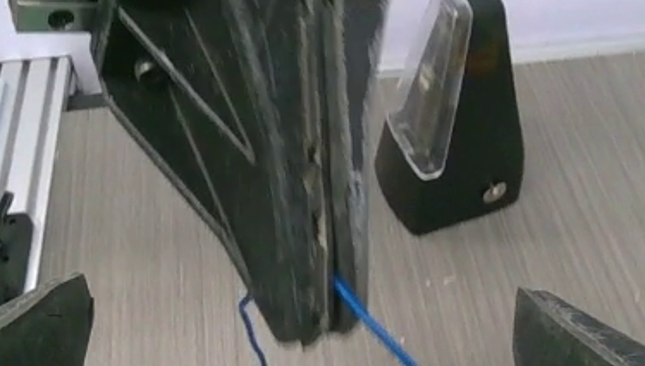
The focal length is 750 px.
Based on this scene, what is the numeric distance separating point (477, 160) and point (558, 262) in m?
0.109

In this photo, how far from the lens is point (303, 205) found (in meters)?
0.143

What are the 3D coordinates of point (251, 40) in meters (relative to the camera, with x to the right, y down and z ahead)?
(-0.013, -0.026, 0.135)

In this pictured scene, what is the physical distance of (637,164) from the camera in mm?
668

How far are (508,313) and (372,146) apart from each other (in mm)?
203

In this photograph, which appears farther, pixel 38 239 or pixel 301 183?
pixel 38 239

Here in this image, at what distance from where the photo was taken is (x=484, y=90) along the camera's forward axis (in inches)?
21.16

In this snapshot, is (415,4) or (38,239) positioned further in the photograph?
(415,4)

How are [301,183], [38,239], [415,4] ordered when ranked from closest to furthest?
[301,183], [38,239], [415,4]

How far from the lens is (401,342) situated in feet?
1.841

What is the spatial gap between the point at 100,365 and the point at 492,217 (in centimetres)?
34.1

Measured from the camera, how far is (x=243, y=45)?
5.41 inches

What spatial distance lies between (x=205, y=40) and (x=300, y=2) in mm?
31

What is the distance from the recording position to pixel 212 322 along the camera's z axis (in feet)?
1.898

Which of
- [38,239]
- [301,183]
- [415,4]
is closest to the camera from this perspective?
[301,183]

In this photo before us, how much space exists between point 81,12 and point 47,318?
78 mm

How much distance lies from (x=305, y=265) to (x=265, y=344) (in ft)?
1.424

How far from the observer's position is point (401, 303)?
0.584 meters

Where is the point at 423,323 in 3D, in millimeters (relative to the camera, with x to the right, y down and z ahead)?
(78, 109, 571)

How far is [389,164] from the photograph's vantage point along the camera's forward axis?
0.625 meters

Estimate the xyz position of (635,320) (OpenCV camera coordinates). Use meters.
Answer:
(0.239, 0.106, 0.566)

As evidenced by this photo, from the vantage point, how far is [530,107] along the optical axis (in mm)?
718
